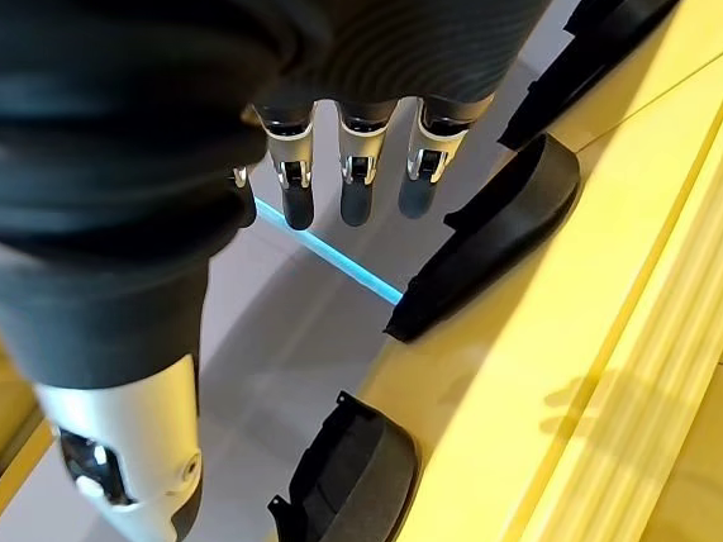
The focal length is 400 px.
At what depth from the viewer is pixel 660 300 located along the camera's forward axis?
167 millimetres

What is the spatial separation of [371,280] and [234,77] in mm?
725

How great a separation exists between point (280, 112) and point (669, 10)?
1.272 feet

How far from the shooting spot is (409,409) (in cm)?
30.8

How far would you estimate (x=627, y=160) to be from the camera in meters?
0.253

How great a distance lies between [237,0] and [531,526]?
17.8cm

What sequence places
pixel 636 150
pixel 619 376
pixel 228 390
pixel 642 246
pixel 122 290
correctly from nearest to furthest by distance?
pixel 122 290
pixel 619 376
pixel 642 246
pixel 636 150
pixel 228 390

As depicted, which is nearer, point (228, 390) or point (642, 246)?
point (642, 246)

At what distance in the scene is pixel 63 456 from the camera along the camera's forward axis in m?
0.065

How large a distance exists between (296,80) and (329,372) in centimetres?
71.0

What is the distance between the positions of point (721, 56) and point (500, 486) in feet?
0.846

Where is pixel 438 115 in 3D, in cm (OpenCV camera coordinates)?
(2.5, -5.1, 13.9)

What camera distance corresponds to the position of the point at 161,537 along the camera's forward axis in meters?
0.077

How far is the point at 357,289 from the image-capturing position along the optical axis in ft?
2.613

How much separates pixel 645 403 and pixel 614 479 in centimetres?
3.1

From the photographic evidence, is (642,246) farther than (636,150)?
No

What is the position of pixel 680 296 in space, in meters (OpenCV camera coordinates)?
(0.127, 0.011, 0.167)

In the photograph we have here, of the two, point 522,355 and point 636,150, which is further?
point 636,150

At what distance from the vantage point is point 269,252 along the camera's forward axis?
80.8 cm

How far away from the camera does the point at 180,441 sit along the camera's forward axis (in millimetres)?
70

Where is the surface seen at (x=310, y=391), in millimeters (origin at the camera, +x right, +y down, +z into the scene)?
(-96, 229, 740)

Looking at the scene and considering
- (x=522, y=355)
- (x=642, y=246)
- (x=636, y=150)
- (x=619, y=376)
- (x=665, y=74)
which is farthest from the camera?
(x=665, y=74)

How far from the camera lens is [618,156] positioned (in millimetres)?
266
